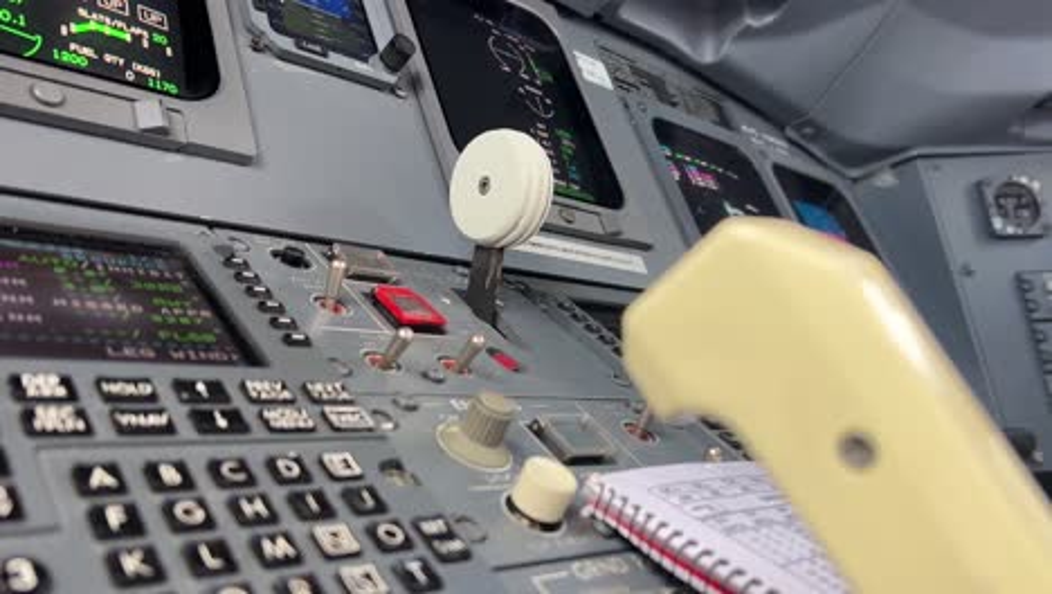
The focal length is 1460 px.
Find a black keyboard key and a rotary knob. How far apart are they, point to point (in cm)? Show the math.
Black keyboard key: at (57, 421), depth ≈ 30.7 cm
Rotary knob: at (479, 433), depth ≈ 37.0 cm
Gap in the image plane ≈ 8.7 cm
Depth gap = 37.0 - 30.7 = 6.3 cm
Distance = √(gap in the image plane² + depth gap²) = √(8.7² + 6.3²) = 10.7 cm
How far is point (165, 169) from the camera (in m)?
0.423
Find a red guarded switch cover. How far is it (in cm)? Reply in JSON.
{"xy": [407, 307], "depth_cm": 42.2}
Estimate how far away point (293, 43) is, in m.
0.496
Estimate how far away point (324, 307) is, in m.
0.403
